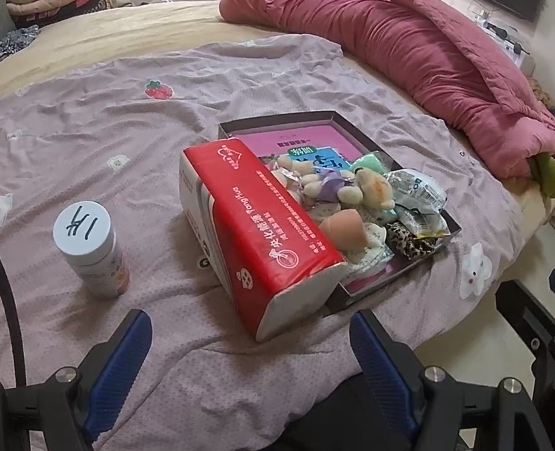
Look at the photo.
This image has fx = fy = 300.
Question: Based on this photo, what's the distance between the point at <218, 24> and the red quilt seen at <413, 48>? Use cm.
Answer: roughly 75 centimetres

Question: dist the point at <9, 254> to the point at <280, 149>? Use cm.
Answer: roughly 40 centimetres

Question: Looking at this photo, would you say the red quilt seen at <413, 48> is nearer to the camera than the point at <9, 254>? (yes/no)
Answer: no

Question: Of the point at <280, 149> and the point at <100, 277>, is the latter farther from the camera? (yes/no)
Answer: no

Question: What depth does the camera see the point at <218, 24> at? Use cm.
Answer: roughly 98 centimetres

Question: Is it the case that the point at <135, 394> lies farther from the camera than the point at <27, 56>? (yes/no)
Answer: no

